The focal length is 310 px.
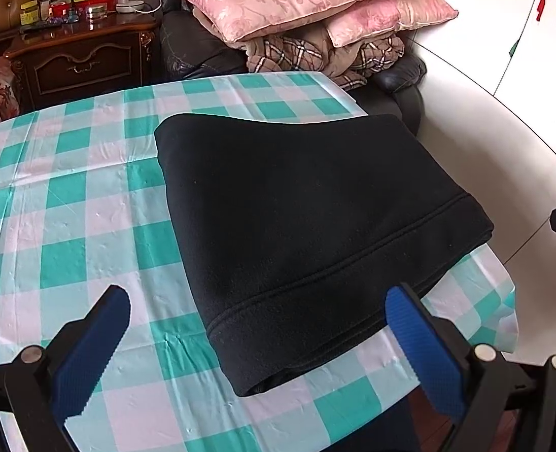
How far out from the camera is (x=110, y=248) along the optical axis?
0.299m

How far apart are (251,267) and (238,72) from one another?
614 mm

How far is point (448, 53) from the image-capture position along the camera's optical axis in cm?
85.9

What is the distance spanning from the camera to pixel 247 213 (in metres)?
0.287

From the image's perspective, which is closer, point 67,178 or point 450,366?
point 450,366

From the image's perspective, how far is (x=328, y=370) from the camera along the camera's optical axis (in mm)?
263

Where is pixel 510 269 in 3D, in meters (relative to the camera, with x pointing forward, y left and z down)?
(0.888, -0.827, 0.172)

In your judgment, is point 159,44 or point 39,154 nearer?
point 39,154

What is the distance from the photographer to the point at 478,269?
0.371m

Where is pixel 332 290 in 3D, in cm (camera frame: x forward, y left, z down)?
(24.4, -4.3, 5.1)

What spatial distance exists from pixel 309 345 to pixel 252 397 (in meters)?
0.078

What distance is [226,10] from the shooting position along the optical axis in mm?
647

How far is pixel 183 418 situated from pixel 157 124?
15.57 inches

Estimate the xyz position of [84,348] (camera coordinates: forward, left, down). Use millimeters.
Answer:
(72, 54, 36)

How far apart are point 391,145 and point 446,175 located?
8.0cm

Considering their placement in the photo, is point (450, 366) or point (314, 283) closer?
point (450, 366)

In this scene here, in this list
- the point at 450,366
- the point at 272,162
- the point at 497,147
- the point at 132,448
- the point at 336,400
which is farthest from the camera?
the point at 497,147

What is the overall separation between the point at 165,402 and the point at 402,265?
0.233 metres

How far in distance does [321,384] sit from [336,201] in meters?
0.175

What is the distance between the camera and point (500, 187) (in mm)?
862

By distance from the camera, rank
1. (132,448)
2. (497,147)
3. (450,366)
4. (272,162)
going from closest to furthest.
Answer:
(450,366) → (132,448) → (272,162) → (497,147)

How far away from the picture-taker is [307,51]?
29.97 inches

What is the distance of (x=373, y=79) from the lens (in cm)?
94.5
